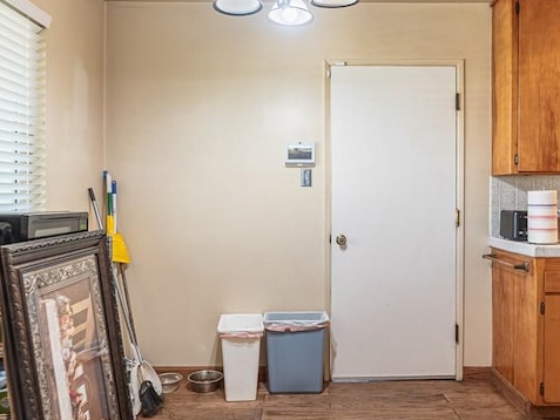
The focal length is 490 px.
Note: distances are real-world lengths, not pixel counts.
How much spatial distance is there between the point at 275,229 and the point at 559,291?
173 centimetres

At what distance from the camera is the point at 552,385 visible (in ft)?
8.60

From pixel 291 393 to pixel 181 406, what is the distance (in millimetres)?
662

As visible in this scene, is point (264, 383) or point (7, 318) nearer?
point (7, 318)

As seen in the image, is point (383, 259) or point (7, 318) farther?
point (383, 259)

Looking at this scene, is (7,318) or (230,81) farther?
(230,81)

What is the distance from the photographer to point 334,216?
3256mm

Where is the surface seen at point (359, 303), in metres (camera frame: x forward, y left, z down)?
(3.26, -0.53, 0.62)

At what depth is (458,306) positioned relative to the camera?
324 centimetres

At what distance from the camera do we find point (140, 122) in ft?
10.9

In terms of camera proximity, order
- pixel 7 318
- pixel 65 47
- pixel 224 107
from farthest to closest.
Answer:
1. pixel 224 107
2. pixel 65 47
3. pixel 7 318

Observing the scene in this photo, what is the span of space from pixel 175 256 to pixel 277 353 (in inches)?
36.6

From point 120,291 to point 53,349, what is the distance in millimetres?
1535

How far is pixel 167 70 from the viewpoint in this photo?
3306 mm

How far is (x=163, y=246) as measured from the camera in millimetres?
3345

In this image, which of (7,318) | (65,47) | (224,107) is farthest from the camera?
(224,107)

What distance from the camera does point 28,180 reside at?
2556 millimetres

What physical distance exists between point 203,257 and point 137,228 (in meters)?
0.47

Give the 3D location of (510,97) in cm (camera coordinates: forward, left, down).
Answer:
(292, -141, -69)

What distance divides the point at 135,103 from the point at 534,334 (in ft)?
9.23

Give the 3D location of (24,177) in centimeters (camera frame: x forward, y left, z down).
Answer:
(251, 125, -16)

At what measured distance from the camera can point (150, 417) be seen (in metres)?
2.85

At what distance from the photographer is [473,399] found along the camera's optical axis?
9.71 feet
